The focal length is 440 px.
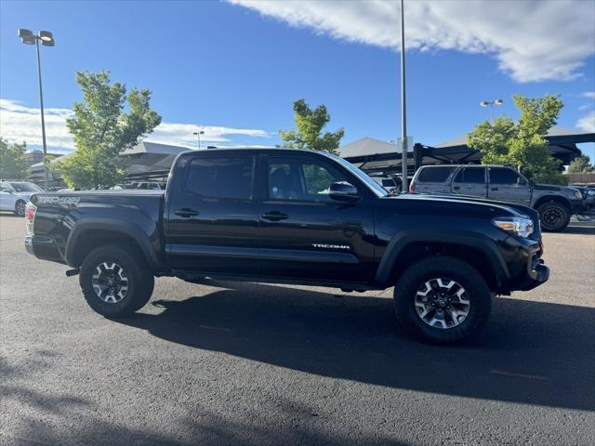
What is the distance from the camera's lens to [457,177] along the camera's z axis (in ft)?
45.1

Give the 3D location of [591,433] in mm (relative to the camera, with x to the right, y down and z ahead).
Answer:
(1870, 1338, 2797)

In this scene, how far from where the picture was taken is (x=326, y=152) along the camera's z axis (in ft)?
16.1

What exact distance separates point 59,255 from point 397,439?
4.44 m

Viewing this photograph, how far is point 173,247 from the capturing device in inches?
191

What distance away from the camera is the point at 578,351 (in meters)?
4.07

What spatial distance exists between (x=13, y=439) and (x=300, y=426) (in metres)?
1.79

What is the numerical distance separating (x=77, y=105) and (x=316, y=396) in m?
23.2

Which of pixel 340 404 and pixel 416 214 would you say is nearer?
pixel 340 404

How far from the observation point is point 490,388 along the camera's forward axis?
3.38 m

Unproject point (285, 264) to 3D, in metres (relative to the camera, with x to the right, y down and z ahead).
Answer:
(-0.12, 0.43, 4.53)

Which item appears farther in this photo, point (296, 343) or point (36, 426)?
point (296, 343)

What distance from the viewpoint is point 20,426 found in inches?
114

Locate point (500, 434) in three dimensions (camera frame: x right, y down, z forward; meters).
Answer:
(1.29, 1.34, 2.79)

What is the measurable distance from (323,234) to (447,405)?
1.91 metres

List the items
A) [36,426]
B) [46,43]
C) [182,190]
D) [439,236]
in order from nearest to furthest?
[36,426] → [439,236] → [182,190] → [46,43]

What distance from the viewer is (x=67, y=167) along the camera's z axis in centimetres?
2239

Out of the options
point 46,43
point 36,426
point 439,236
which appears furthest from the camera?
point 46,43

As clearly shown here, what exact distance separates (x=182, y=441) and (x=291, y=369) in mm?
1214

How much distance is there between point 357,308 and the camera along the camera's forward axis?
5461mm

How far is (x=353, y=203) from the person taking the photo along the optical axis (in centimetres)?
437

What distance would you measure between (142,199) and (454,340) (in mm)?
3597

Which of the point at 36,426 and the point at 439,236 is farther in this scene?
the point at 439,236
